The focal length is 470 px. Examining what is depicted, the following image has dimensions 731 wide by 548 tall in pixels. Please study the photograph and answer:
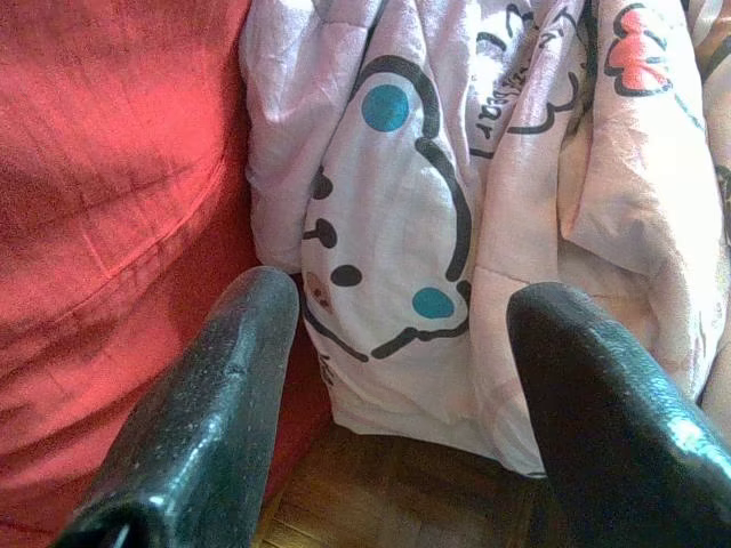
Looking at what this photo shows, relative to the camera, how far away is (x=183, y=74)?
0.204 metres

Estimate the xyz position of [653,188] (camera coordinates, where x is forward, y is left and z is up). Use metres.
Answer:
(0.219, -0.138, 0.041)

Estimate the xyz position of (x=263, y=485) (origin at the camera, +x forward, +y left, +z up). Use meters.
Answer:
(0.078, 0.017, -0.036)

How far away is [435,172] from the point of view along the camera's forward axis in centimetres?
27.7

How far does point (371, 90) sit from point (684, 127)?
16.6cm

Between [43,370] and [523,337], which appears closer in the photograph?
[523,337]

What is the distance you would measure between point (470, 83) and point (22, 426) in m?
0.291

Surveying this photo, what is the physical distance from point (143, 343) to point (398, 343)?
16.7 centimetres

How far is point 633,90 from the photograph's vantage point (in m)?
0.232

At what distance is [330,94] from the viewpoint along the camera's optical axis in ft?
0.883

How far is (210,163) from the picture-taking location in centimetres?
25.7

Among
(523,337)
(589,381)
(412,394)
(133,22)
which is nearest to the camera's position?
(589,381)

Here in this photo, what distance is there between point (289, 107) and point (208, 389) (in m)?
0.240

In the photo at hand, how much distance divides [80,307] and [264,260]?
0.609 ft

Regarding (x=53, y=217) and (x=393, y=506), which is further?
(x=393, y=506)

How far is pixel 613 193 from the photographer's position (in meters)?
0.228

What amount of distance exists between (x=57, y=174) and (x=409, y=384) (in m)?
0.270

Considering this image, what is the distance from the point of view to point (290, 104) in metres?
0.271

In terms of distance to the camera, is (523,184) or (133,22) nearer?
(133,22)

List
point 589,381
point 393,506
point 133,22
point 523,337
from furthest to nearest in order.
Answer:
point 393,506, point 133,22, point 523,337, point 589,381

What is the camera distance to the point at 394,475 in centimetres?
60.6

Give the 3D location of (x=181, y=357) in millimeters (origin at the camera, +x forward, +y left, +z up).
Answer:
(69, 28, -13)

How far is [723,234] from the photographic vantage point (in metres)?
0.230
